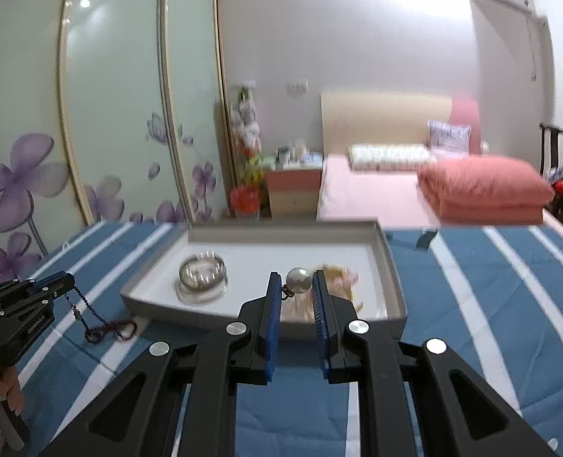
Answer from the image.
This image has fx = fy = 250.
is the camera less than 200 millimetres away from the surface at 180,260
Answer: no
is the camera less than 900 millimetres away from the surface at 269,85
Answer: no
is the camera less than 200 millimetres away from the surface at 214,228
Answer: no
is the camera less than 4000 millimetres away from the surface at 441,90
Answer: yes
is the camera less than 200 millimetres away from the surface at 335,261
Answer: no
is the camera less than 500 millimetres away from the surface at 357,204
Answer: no
